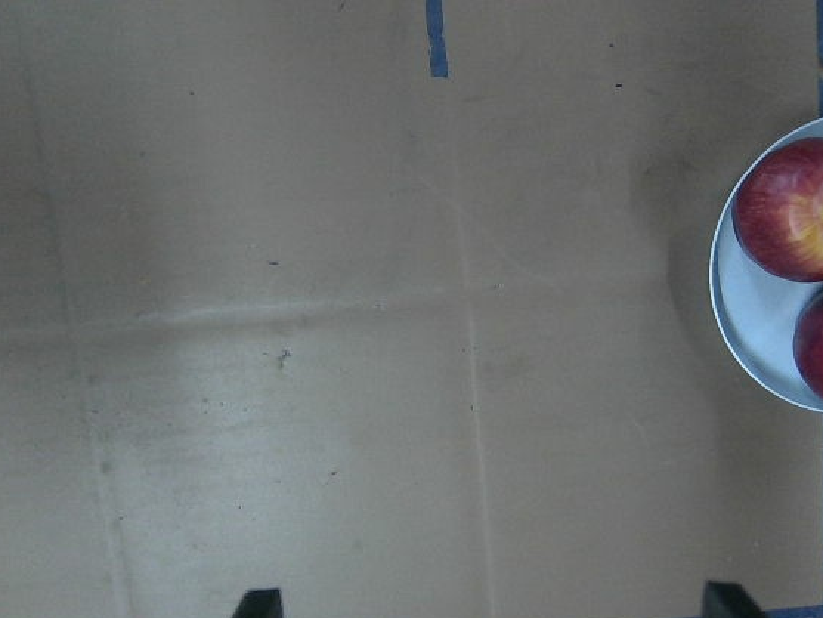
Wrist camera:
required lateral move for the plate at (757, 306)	right
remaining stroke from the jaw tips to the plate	276 millimeters
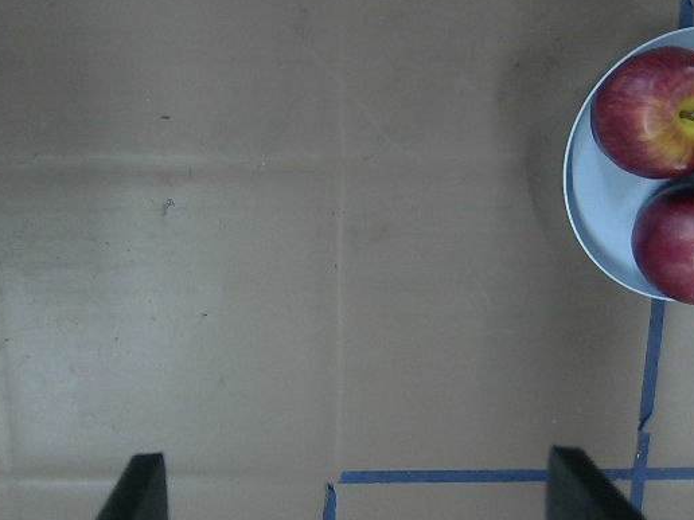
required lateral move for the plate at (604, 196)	right
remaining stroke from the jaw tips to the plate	277 millimeters
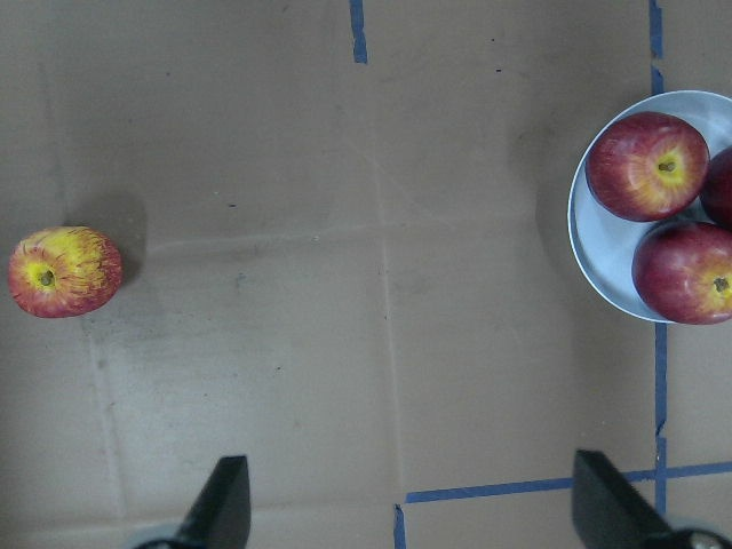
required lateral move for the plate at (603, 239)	right
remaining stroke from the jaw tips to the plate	280 millimeters
